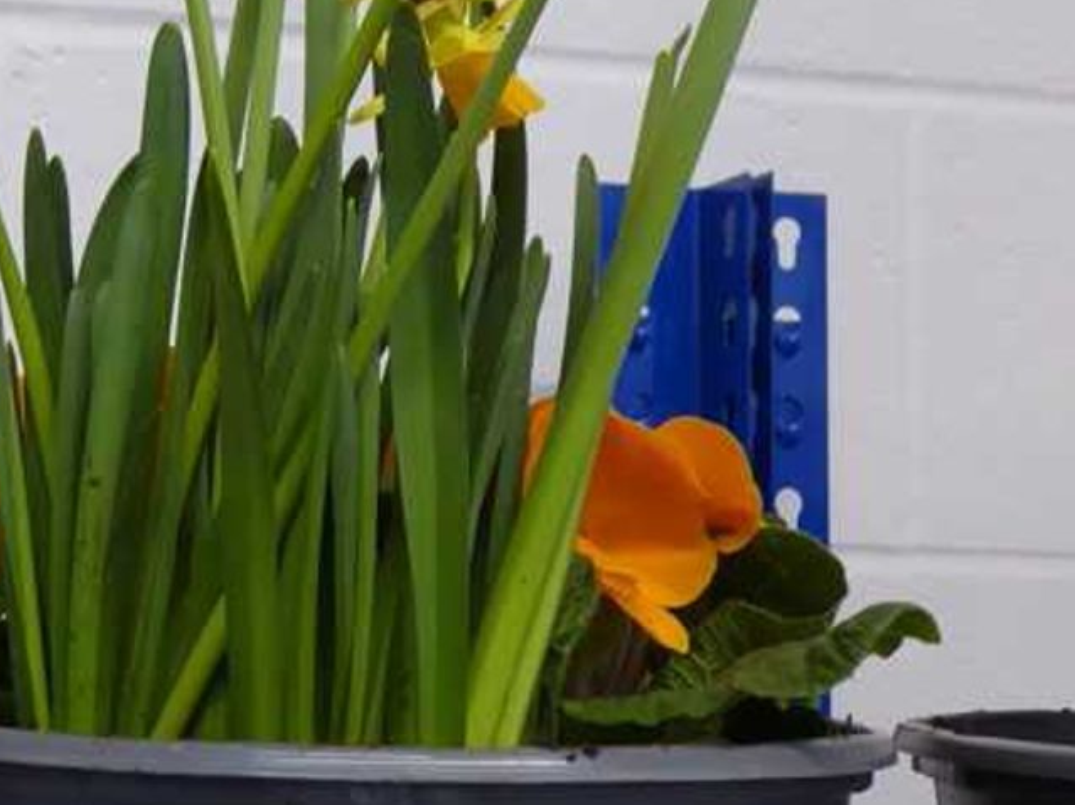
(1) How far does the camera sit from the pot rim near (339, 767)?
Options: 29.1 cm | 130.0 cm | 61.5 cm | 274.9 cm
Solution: 61.5 cm
